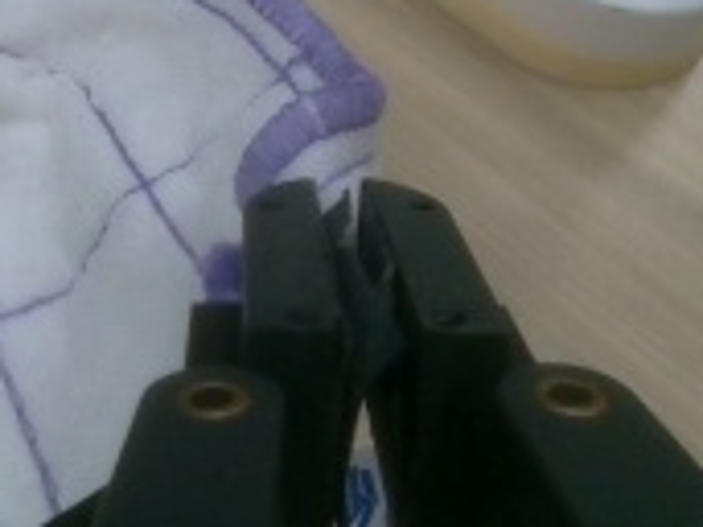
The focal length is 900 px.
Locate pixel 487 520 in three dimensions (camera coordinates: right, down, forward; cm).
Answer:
(1.1, 2.2, 7.9)

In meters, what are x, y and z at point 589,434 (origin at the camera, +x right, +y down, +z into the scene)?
(0.018, 0.013, 0.070)

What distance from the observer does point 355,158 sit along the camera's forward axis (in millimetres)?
164

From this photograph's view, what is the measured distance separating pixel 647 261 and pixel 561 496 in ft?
0.434

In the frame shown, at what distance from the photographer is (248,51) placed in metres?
0.174

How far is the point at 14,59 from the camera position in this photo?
18.0 cm

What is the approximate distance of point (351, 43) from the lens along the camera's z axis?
8.06 inches

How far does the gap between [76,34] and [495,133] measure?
9.3 cm

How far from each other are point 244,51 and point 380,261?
9.3 cm

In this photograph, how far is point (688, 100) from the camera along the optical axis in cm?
21.1

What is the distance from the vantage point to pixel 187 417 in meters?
0.068

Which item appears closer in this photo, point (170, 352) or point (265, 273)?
point (265, 273)

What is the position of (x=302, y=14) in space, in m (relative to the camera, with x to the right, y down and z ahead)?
(-0.010, -0.049, 0.175)

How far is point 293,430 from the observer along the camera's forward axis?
7.7cm

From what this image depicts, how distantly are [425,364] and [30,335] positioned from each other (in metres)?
0.098

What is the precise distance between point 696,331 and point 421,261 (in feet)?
0.359

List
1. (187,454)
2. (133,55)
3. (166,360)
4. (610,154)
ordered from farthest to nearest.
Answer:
(610,154)
(133,55)
(166,360)
(187,454)

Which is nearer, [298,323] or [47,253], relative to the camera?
[298,323]

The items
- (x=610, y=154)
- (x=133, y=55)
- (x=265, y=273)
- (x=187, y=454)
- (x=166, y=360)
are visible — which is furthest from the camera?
(x=610, y=154)

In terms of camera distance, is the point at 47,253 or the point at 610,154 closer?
the point at 47,253

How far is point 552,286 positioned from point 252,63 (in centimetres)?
7.3

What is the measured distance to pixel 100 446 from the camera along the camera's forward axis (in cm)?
13.7

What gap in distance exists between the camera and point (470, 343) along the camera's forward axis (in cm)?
7.8
